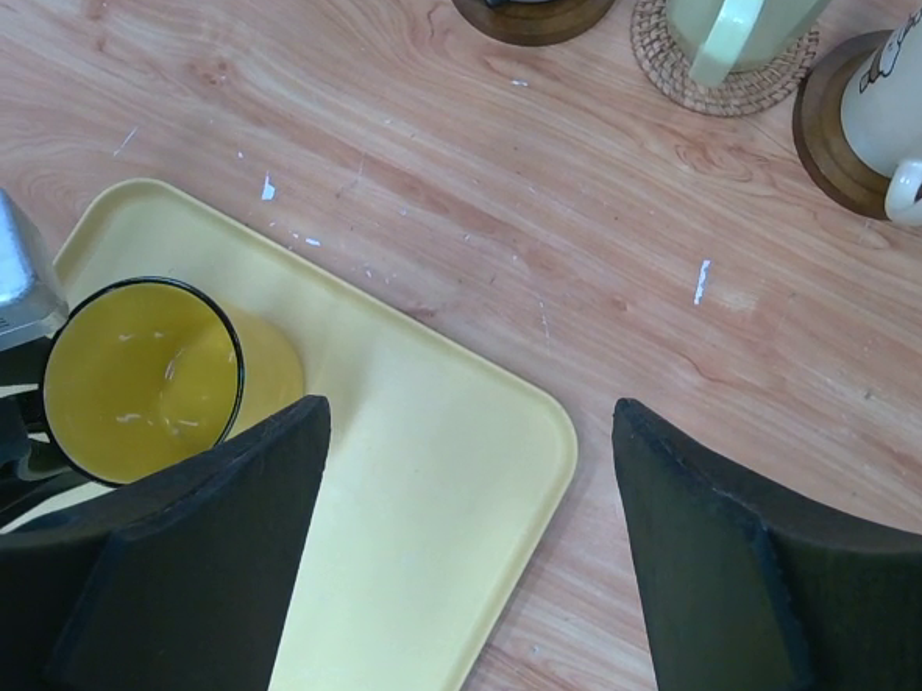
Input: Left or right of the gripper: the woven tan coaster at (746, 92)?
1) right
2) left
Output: 1) right
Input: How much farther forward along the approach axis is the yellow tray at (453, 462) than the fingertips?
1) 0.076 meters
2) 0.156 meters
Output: 1) 0.076 meters
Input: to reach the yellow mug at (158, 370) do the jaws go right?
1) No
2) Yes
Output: 1) No
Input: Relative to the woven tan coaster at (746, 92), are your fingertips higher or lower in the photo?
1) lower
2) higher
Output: 1) lower
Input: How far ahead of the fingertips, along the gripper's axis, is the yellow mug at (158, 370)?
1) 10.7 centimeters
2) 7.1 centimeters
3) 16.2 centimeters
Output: 1) 10.7 centimeters
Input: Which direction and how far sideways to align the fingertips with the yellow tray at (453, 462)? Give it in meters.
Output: Left: 0.016 meters
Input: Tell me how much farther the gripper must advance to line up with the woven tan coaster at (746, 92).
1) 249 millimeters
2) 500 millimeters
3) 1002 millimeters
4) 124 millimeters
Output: 1) 249 millimeters
